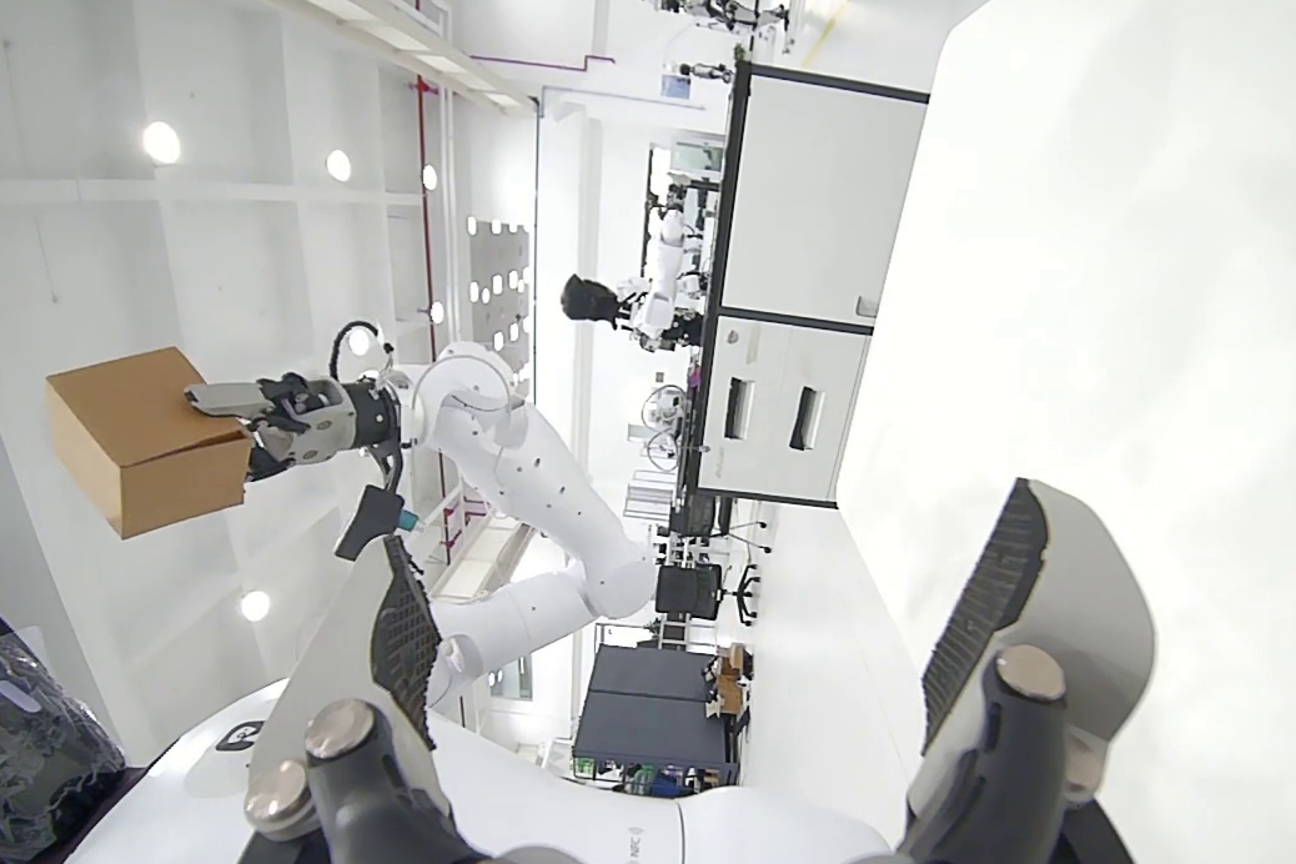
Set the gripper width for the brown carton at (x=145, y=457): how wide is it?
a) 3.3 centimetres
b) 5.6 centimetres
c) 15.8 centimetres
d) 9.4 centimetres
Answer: d
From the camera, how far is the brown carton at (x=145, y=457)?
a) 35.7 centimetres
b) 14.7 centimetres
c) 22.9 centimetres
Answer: a
